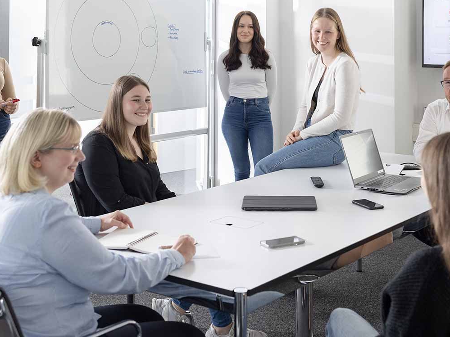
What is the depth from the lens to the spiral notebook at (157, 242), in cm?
209.6
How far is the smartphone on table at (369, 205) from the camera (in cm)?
263.5
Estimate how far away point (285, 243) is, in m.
2.09
